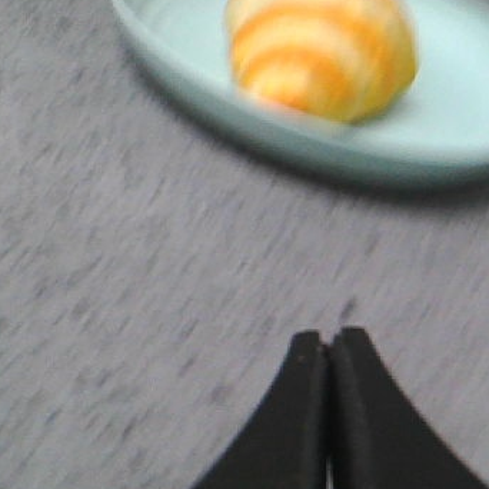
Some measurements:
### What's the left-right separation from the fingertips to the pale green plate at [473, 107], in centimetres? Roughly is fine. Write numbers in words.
Right seven centimetres.

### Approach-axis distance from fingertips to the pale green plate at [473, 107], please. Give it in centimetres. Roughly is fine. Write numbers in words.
Twenty-three centimetres.

